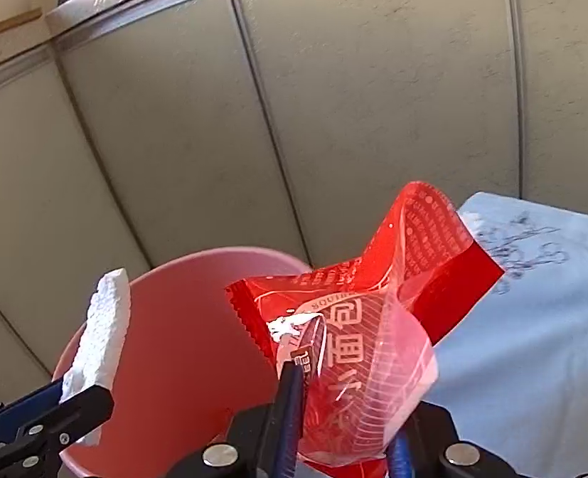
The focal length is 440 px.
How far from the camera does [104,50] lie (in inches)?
26.66

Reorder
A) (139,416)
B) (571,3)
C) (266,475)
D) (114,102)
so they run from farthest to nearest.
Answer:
(114,102), (571,3), (139,416), (266,475)

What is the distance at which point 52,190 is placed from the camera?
2.313 feet

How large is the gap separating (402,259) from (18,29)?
0.78m

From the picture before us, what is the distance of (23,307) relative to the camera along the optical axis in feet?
2.05

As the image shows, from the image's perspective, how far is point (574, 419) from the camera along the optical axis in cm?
17.3

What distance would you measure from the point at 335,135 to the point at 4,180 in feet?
1.81

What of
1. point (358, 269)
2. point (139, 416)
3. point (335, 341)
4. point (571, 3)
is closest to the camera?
point (335, 341)

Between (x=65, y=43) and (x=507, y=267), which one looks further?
(x=65, y=43)

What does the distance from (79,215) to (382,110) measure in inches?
22.79

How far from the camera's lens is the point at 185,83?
2.244ft

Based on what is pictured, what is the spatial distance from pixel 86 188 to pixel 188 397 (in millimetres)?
546

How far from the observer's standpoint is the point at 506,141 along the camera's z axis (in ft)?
1.98

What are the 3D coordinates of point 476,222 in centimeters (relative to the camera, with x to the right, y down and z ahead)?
(13.1, -1.2, 29.6)

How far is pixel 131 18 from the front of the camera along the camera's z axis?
63.2cm

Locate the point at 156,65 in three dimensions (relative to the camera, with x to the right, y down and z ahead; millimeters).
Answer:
(-237, -291, 674)

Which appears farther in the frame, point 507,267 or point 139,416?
point 139,416

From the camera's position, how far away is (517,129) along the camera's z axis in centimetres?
58.9

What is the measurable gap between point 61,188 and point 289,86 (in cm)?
45.0

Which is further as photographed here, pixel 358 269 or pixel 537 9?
pixel 537 9

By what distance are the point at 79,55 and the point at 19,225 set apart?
1.055 ft

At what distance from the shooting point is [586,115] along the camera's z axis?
538 mm

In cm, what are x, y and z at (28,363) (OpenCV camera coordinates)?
(-45.1, 20.0, 61.7)
